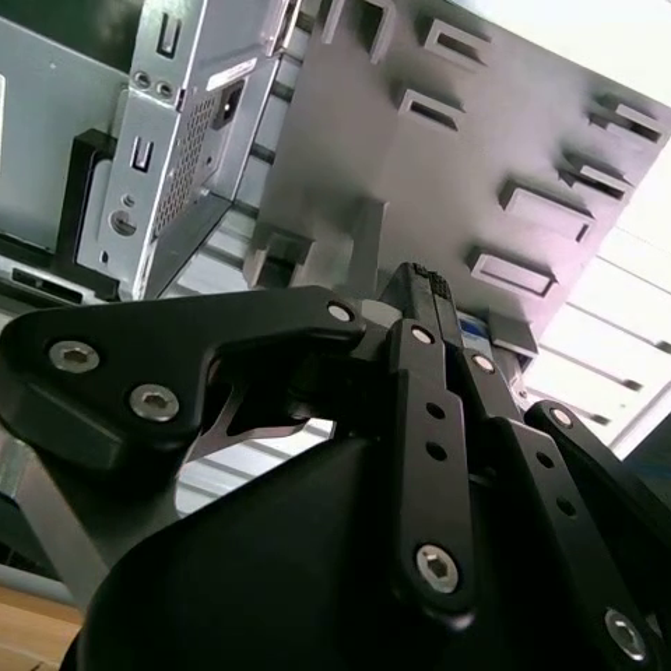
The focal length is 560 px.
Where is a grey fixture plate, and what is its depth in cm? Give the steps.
Position in the image: (496, 150)
Edge pixels: (288, 112), (614, 221)
Size in pixels = √((614 - 288)² + (221 - 112)²) = 344 px
Real size ≈ 21.6 cm
Distance from the camera = focal length · real size / size in pixels = 560 · 21.6 / 344 = 35.2 cm
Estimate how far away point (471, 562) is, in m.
0.07
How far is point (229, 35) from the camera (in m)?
0.19
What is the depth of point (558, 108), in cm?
32.1
